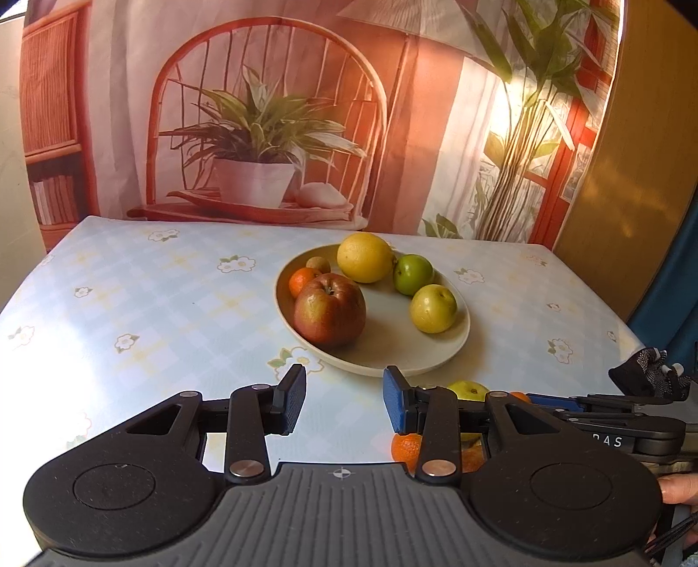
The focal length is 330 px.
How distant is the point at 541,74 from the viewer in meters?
0.436

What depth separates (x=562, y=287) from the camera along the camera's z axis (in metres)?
0.453

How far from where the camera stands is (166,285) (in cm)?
32.1

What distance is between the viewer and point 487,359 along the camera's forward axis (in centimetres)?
30.4

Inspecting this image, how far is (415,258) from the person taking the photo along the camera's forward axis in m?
0.345

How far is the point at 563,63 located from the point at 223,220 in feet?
2.457

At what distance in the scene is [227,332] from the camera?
285 mm

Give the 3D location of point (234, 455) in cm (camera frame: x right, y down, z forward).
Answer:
(-2.4, 3.6, 6.4)

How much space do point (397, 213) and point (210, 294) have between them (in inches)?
16.17

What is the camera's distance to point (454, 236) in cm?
66.0

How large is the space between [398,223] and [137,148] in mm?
514

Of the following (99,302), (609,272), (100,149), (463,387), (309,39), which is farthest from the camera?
(609,272)

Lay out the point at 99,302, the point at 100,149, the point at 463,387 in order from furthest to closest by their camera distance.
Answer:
1. the point at 100,149
2. the point at 99,302
3. the point at 463,387

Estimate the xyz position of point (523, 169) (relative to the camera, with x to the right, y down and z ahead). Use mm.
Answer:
(374, -257, 567)

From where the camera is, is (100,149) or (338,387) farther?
(100,149)

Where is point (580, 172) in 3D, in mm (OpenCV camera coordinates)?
(554, -281, 572)

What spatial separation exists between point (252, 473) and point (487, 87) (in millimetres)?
635

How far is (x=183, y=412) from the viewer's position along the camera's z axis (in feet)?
0.268

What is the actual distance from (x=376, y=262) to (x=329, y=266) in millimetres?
53

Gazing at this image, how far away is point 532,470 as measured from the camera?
5.2cm

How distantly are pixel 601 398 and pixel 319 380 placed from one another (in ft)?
0.799

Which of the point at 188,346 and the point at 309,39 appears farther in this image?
the point at 309,39

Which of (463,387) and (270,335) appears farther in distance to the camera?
(270,335)
